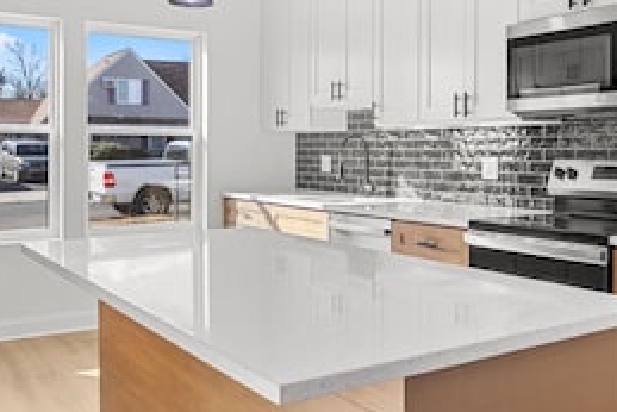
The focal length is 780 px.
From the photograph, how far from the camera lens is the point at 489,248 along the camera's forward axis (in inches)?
133

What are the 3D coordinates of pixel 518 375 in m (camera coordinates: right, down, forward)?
(0.39, 0.31, 1.45)

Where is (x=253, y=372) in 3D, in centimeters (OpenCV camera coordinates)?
(-8, 24, 119)

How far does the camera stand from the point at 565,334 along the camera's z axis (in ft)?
4.61

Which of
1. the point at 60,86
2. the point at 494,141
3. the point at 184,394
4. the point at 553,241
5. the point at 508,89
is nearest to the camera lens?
the point at 184,394

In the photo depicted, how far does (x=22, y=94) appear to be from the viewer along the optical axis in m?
5.20

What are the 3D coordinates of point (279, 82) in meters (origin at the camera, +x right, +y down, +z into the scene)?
(-0.20, -0.92, 5.71)

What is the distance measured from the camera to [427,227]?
3822mm

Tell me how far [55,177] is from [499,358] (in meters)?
4.37

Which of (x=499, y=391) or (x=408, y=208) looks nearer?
(x=499, y=391)

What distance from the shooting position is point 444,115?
4.12 m

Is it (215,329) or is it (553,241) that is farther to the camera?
(553,241)

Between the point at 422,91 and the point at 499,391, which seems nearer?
the point at 499,391

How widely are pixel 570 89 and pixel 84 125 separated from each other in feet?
10.9

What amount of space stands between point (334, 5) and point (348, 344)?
156 inches

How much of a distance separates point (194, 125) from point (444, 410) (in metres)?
4.69

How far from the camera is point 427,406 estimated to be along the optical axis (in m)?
1.34

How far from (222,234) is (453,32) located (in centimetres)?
184

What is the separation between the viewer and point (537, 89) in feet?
11.3

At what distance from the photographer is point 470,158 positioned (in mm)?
4443

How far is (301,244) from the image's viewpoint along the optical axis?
8.70ft

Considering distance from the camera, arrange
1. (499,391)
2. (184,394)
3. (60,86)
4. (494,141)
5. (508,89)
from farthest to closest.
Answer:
(60,86) > (494,141) > (508,89) > (184,394) > (499,391)

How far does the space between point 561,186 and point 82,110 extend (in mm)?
3185
